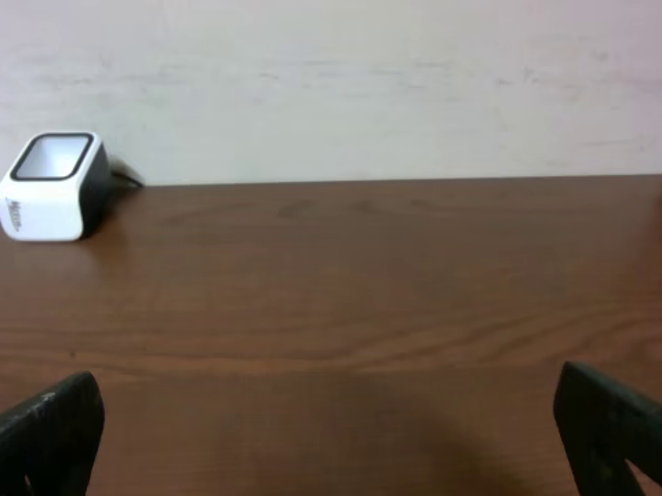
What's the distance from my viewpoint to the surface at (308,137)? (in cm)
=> about 56.9 cm
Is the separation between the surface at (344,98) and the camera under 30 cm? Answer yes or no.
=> no
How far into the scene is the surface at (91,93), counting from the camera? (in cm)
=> about 52.5 cm
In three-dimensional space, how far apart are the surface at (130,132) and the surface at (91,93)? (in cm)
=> about 6.1 cm
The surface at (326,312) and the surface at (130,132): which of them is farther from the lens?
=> the surface at (130,132)
